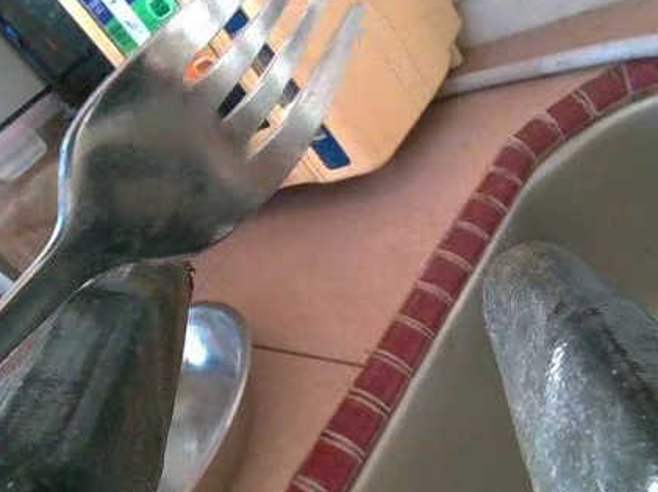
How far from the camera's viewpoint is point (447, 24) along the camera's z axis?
1.266 feet

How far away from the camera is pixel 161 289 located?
0.084 m

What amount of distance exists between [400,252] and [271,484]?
4.91 inches

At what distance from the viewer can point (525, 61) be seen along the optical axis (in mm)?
352

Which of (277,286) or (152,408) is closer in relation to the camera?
(152,408)

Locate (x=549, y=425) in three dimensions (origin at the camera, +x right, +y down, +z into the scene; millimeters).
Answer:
(27, 22, 77)

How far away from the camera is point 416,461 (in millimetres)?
251

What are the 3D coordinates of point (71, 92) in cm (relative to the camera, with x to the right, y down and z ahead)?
(-18.8, -11.1, 44.5)

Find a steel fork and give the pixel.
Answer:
(185, 113)

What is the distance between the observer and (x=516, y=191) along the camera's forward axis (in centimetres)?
30.3

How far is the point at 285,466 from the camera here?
0.794 ft

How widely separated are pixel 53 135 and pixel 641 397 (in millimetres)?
443

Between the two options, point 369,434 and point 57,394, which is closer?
point 57,394

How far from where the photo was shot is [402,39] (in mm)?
346

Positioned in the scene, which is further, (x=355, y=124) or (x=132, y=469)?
(x=355, y=124)

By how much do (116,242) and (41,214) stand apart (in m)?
0.369

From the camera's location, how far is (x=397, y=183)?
35.9 centimetres

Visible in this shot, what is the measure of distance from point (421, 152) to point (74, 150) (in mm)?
293
